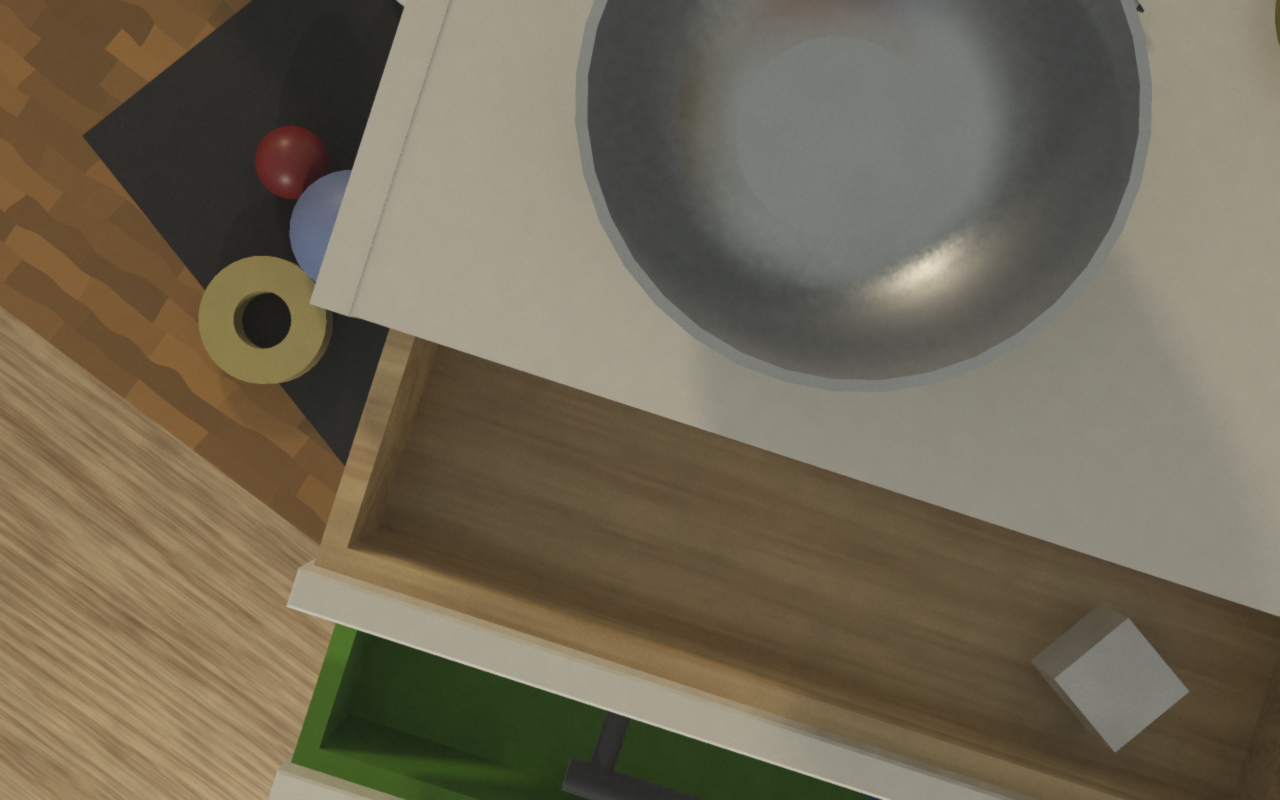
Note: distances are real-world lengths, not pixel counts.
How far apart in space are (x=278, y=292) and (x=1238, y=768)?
553 mm

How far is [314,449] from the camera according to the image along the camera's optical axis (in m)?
0.882

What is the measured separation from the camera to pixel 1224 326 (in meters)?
0.442

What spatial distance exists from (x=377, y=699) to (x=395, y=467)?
13.5cm

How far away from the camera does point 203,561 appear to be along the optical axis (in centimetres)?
154.7

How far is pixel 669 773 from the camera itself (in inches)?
24.10

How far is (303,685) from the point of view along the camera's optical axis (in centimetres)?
154.9

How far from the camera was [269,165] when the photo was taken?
841 millimetres

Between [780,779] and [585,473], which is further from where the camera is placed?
[780,779]

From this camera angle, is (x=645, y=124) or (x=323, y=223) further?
(x=323, y=223)

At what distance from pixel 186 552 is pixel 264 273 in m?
0.761

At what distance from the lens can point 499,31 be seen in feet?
1.445

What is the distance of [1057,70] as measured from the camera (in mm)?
414

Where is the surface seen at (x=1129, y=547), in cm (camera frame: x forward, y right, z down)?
(44.3, 13.9, 4.2)

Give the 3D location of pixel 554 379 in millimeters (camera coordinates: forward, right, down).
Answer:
(442, -24, -6)

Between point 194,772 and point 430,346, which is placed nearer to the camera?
point 430,346

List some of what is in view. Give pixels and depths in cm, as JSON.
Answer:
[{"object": "block", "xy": [1109, 676], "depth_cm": 49.5}]

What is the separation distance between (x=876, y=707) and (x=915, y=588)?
0.051m
